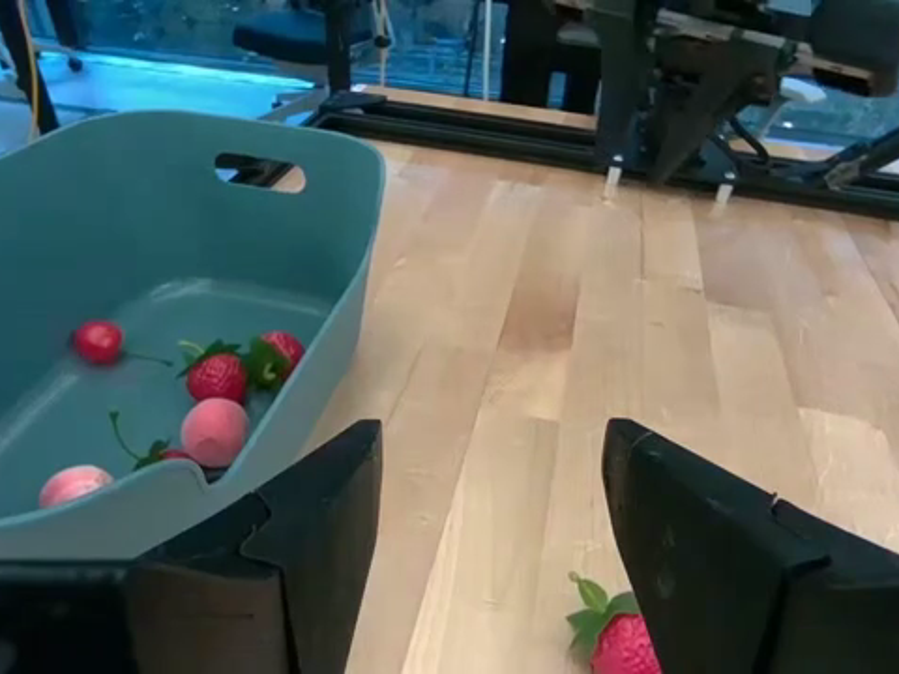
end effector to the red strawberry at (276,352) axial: 21.5 cm
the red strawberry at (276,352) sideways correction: 10.2 cm to the left
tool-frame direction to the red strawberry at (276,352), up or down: down
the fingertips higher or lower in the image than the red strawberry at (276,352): lower
